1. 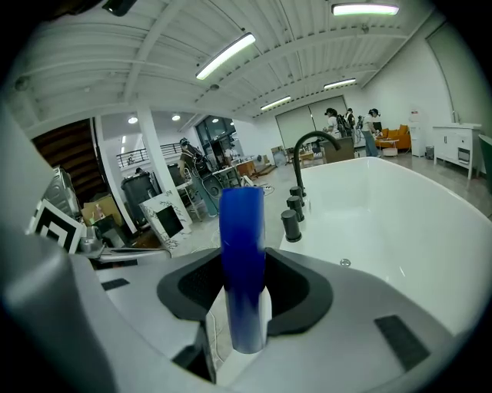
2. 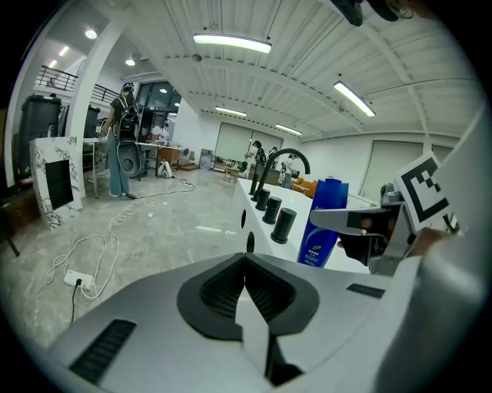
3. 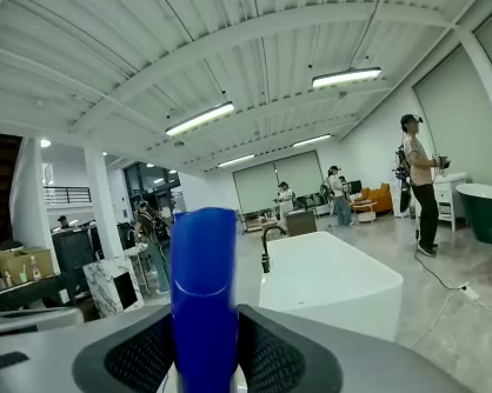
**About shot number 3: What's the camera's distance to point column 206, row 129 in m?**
3.66

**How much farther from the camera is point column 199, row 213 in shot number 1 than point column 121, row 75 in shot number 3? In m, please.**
1.07

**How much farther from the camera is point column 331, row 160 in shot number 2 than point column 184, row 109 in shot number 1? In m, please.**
1.14

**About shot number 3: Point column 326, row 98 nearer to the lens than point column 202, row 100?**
No.

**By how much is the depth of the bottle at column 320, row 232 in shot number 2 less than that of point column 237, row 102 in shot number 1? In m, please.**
3.42

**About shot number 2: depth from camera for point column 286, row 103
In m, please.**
2.94

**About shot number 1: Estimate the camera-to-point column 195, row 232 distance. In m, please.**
1.83

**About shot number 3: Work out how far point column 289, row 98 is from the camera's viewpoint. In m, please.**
3.41

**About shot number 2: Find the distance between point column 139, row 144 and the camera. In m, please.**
1.69

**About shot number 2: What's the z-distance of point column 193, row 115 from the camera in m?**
4.35

